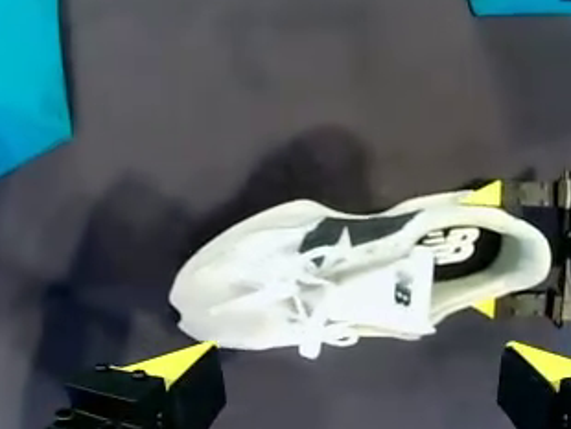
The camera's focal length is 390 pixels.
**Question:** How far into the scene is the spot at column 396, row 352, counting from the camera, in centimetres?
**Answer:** Close to 34.5 centimetres.

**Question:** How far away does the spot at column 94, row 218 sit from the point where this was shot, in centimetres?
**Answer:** It's roughly 34.0 centimetres from the lens.

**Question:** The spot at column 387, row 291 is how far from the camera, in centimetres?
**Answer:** Around 21.9 centimetres.

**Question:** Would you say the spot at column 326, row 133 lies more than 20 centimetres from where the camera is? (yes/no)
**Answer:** Yes

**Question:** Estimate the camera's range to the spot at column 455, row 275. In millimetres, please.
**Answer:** The spot at column 455, row 275 sits about 309 millimetres away.

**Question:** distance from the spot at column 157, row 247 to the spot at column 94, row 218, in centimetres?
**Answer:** I'd say 7.0 centimetres.

